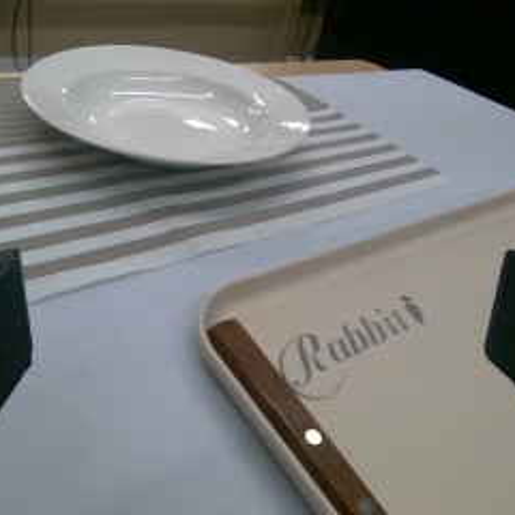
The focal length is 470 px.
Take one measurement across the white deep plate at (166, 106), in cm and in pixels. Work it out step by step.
Real size ≈ 20.3 cm
Edge pixels: (22, 83), (307, 130)
Size in pixels = √((307 - 22)² + (130 - 83)²) = 289 px
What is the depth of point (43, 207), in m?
0.272
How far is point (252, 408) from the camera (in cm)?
17.3
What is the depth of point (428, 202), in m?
0.359
